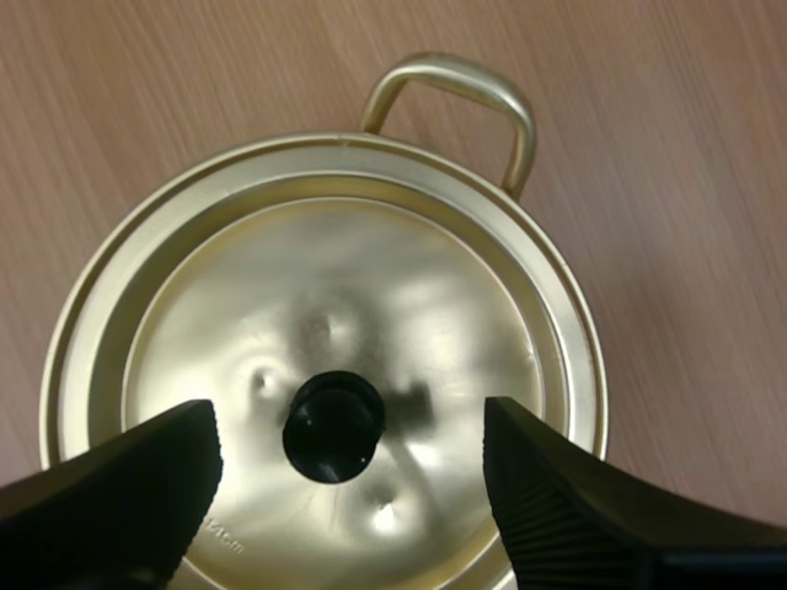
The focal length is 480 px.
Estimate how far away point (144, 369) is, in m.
0.153
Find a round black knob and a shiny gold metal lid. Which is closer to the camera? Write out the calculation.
Round black knob: pixel (333, 427), depth ~ 12.1 cm
Shiny gold metal lid: pixel (368, 283), depth ~ 15.2 cm
Depths: 12.1 < 15.2
Answer: round black knob
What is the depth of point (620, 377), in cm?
22.1
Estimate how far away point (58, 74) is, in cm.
21.7
